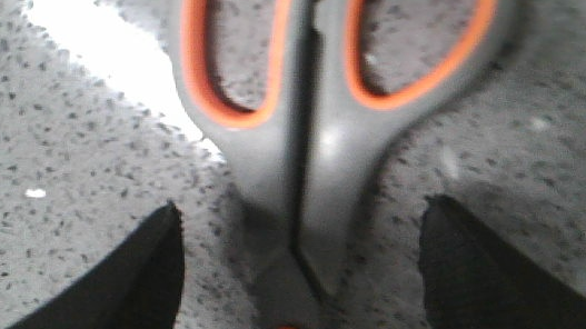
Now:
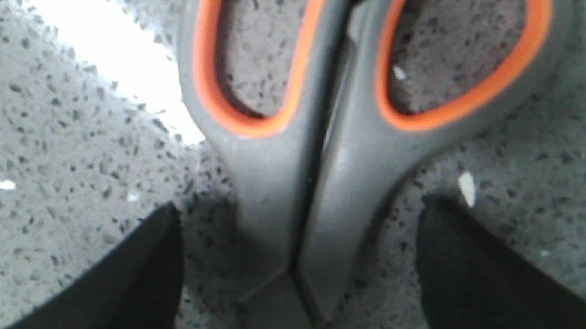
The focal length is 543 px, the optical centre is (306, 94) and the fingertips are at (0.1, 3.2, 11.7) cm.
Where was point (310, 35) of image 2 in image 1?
[281, 30]
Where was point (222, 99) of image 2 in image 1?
[214, 98]
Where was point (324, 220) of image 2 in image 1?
[315, 200]
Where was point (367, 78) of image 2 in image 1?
[337, 65]
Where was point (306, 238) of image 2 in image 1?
[302, 218]
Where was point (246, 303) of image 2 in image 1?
[255, 284]
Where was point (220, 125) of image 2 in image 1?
[212, 120]
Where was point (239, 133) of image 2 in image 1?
[229, 126]
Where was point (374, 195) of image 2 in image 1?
[358, 171]
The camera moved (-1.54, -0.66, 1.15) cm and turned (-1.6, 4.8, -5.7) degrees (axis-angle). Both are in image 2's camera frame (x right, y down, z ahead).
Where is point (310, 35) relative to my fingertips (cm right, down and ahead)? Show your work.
In image 1: (281, 30)
Lens distortion: small
Without the rotation = (281, 30) rotated by (1.6, -4.8, 5.7) degrees = (242, 10)
Disparity in x = 242 - 310 = -68 px
Pixels from centre = 242 - 306 = -64 px
Depth = (focal length * move right - pixels from centre * move ahead) / disparity = (543 * (-1.54) - (-64) * 1.15) / (-68) = (-836.22 - (-73.6)) / (-68) = -762.62 / (-68) = 11.2 cm
Right of the camera = (x - centre x) * depth / focal length = (310 - 306) * 11.2 / 543 = 0.1 cm
Down from the camera = (y - centre y) * depth / focal length = (35 - 94) * 11.2 / 543 = -1.2 cm
Offset = (right, down, depth) - fingertips = (0.1, -1.2, 11.2) - (0.1, 3.2, 11.7) = (0.0, -4.4, -0.5) cm
Would the fingertips close on that exact spot? no
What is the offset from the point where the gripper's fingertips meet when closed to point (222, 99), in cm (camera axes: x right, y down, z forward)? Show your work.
In image 1: (214, 98)
Lens distortion: small
Without the rotation = (214, 98) rotated by (1.6, -4.8, 5.7) degrees = (167, 71)
Disparity in x = 167 - 222 = -55 px
Pixels from centre = 167 - 306 = -139 px
Depth = (focal length * move right - pixels from centre * move ahead) / disparity = (543 * (-1.54) - (-139) * 1.15) / (-55) = (-836.22 - (-159.85)) / (-55) = -676.37 / (-55) = 12.3 cm
Right of the camera = (x - centre x) * depth / focal length = (222 - 306) * 12.3 / 543 = -1.9 cm
Down from the camera = (y - centre y) * depth / focal length = (99 - 94) * 12.3 / 543 = 0.1 cm
Offset = (right, down, depth) - fingertips = (-1.9, 0.1, 12.3) - (0.1, 3.2, 11.7) = (-2.0, -3.1, 0.6) cm
Would the fingertips close on that exact spot? no
